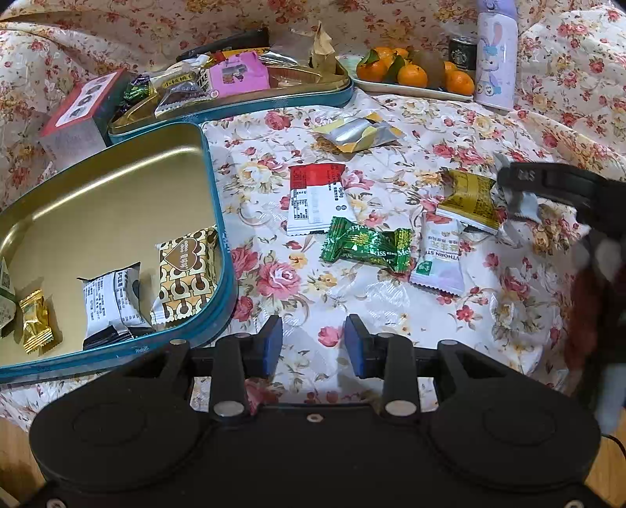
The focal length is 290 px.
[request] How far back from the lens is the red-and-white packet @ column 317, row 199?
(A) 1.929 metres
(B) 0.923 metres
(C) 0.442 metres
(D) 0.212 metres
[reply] D
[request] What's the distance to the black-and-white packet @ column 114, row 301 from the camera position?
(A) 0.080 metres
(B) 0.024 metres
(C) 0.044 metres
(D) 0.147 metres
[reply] D
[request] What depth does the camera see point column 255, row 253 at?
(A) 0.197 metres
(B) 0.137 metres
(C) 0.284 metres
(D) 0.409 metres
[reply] A
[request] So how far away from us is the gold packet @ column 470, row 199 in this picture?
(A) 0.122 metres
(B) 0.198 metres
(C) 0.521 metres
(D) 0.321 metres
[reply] B
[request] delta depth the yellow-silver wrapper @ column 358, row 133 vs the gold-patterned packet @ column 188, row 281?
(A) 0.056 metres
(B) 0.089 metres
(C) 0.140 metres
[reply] B
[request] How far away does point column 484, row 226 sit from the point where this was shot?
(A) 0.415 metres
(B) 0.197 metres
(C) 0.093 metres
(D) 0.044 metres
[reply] B
